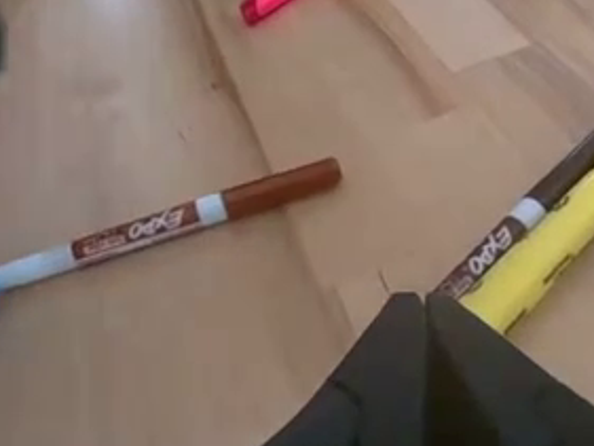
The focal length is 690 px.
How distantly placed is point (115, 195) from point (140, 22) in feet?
0.462

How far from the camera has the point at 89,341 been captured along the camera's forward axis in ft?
0.793

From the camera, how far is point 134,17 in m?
0.395

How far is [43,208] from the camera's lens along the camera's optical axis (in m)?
0.296

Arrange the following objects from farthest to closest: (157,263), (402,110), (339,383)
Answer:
(402,110)
(157,263)
(339,383)

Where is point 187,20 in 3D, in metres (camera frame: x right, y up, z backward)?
(-0.060, 0.112, -0.382)

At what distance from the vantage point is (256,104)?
0.315 meters

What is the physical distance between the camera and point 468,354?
0.267 feet

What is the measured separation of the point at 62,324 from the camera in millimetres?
250

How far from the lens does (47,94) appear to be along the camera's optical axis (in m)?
0.357

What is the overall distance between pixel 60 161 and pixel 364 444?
0.922 feet

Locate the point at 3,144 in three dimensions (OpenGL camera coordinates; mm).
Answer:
(-136, 37, -333)

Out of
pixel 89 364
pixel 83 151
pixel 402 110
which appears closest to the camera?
pixel 89 364

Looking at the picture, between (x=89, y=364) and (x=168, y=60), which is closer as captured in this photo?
(x=89, y=364)

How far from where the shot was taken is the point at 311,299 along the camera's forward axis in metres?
0.234

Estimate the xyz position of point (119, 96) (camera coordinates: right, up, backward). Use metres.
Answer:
(-0.086, 0.062, -0.343)

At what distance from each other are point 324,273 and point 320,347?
3.0 centimetres

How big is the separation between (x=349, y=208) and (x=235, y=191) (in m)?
0.044

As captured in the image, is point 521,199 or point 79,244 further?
point 79,244

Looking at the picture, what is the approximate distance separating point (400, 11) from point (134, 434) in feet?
0.786

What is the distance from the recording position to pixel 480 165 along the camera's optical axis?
260mm

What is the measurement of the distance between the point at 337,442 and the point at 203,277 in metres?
0.192

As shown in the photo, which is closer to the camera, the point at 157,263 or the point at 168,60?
the point at 157,263
